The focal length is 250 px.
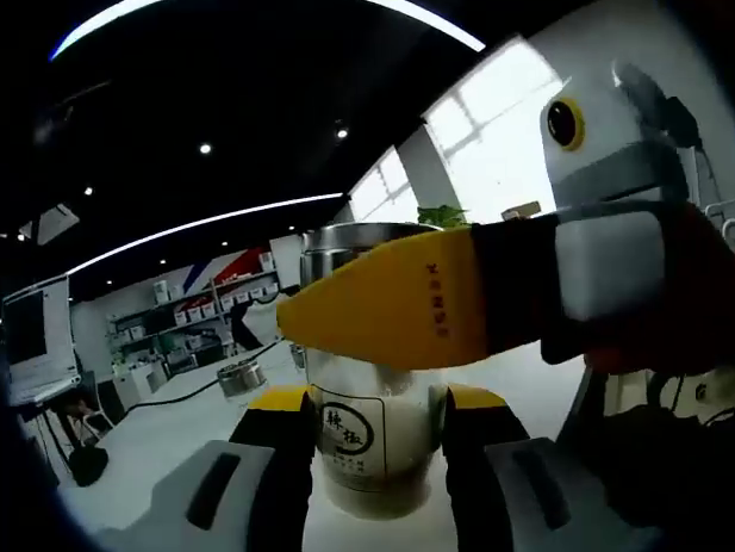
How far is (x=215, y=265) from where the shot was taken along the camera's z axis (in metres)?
4.743

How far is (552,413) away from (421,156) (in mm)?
3211

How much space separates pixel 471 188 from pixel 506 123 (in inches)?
33.79

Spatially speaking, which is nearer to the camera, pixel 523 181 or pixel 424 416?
pixel 424 416

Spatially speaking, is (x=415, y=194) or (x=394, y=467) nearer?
(x=394, y=467)

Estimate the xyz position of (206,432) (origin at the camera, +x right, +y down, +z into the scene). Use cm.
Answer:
(-22.1, 20.9, 23.7)

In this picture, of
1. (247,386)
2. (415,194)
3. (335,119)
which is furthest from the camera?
(415,194)

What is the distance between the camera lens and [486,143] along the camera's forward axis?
2.102 meters

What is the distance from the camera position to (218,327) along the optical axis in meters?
4.314

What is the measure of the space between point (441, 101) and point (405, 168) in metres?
1.064

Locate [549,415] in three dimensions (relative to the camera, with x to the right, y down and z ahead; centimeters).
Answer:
(11.8, 9.2, 11.2)

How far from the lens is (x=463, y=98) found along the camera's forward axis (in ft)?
6.890

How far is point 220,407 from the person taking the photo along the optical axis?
0.333 meters

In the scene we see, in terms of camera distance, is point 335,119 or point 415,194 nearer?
point 335,119

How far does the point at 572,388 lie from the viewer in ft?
0.401

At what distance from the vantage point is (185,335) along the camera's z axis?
397.5 centimetres

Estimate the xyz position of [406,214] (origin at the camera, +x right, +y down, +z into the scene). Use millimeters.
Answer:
(553, -880, 3447)

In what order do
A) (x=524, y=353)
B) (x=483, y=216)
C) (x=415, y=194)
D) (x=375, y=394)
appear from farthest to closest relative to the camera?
(x=415, y=194), (x=483, y=216), (x=524, y=353), (x=375, y=394)

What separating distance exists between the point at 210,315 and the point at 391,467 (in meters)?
5.268

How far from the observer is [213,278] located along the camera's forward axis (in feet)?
15.237

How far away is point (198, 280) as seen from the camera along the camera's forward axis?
4491mm

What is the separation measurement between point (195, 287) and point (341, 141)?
4.113m

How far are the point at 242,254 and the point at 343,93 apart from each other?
405.6 centimetres
